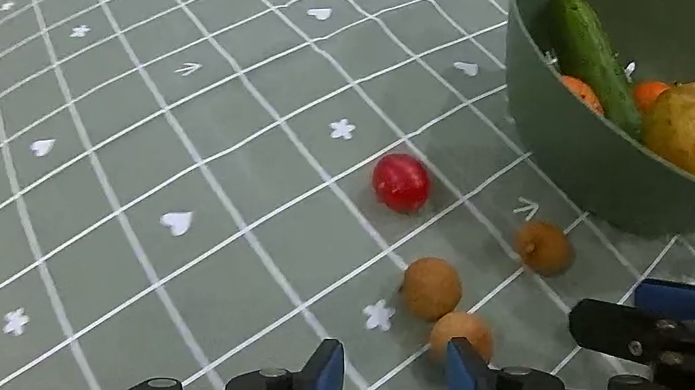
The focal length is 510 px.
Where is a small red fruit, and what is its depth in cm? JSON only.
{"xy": [402, 181], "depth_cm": 23.7}
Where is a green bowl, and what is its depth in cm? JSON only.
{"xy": [569, 155], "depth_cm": 22.8}
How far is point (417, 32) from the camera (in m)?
0.32
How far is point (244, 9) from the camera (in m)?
0.32
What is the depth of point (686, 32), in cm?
29.7
